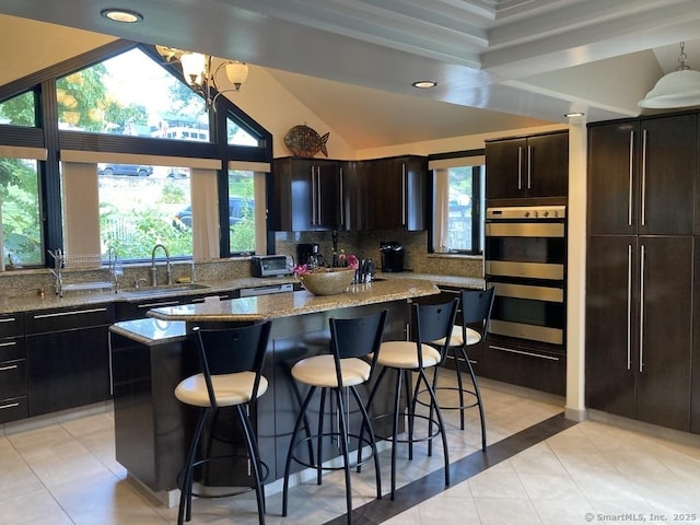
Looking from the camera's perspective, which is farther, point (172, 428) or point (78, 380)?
point (78, 380)

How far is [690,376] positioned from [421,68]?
9.19ft

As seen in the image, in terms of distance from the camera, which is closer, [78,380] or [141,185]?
[78,380]

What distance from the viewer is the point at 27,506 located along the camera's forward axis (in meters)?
3.02

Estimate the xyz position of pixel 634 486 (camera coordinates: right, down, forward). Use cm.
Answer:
(167, 131, 322)

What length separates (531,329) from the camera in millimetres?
4625

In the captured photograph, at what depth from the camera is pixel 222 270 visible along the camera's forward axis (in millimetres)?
5750

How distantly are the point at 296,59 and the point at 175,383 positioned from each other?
5.95 feet

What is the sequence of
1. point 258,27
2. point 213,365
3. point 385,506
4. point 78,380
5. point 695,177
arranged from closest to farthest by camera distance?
point 258,27
point 213,365
point 385,506
point 695,177
point 78,380

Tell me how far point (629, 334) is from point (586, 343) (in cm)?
33

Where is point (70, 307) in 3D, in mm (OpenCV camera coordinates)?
(-2162, 351, 4246)

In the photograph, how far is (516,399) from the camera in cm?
474

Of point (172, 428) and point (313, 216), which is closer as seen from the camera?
point (172, 428)

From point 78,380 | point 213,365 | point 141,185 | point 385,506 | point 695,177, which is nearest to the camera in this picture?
point 213,365

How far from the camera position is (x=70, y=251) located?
15.9 ft

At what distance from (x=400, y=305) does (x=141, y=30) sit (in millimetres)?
2418

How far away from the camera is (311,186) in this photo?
600 centimetres

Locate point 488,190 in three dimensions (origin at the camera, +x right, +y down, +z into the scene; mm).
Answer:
(1226, -635, 4863)

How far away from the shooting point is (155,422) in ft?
9.67

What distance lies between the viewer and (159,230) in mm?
5387

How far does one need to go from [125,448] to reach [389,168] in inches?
152

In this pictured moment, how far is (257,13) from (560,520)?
2.79 metres

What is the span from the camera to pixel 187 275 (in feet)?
18.0
